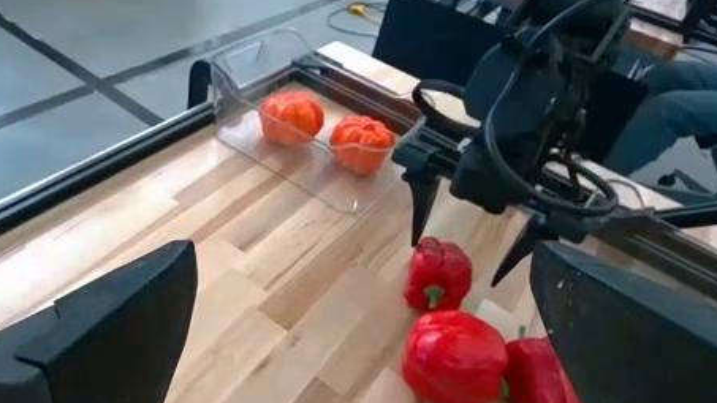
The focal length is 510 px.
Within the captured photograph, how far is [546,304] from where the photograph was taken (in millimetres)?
104

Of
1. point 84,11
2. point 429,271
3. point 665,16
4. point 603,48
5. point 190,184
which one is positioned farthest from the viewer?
point 84,11

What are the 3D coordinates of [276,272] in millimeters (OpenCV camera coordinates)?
(-85, 73, 525)

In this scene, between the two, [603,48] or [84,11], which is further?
[84,11]

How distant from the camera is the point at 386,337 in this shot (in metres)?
0.501

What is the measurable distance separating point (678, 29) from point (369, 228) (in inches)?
56.93

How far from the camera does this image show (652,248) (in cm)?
68.2

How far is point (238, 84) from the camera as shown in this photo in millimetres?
678

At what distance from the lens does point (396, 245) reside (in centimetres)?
59.6

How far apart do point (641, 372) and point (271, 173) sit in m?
0.580

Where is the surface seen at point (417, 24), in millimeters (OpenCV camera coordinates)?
(201, -618, 1775)

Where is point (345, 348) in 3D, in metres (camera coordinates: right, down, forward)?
(-0.013, 0.136, 0.481)

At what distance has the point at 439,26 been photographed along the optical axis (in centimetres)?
173.5

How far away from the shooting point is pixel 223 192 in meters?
0.593

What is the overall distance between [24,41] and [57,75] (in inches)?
13.60

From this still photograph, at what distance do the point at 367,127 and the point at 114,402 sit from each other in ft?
1.955

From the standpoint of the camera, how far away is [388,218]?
0.626 m

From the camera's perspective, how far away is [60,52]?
226.6cm

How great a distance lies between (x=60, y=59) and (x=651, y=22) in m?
2.337

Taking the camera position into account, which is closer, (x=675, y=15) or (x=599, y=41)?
(x=599, y=41)

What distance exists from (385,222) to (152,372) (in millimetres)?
542

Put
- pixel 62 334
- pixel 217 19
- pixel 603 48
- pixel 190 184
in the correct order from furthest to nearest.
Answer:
pixel 217 19 > pixel 190 184 > pixel 603 48 > pixel 62 334

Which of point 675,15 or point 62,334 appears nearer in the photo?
point 62,334
